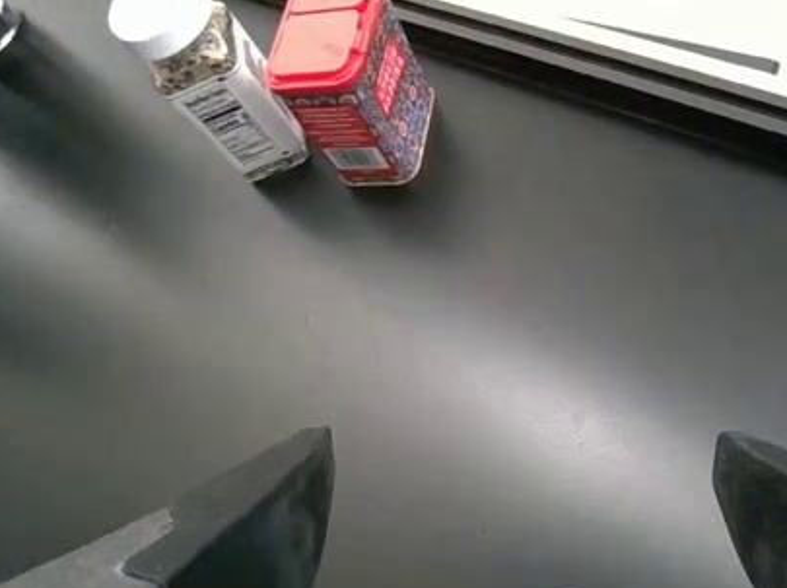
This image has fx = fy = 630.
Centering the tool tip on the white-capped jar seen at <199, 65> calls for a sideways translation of 6 inches left.
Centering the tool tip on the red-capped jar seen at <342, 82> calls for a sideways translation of 3 inches left.
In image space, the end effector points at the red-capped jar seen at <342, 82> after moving up.
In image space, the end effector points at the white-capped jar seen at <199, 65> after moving up.
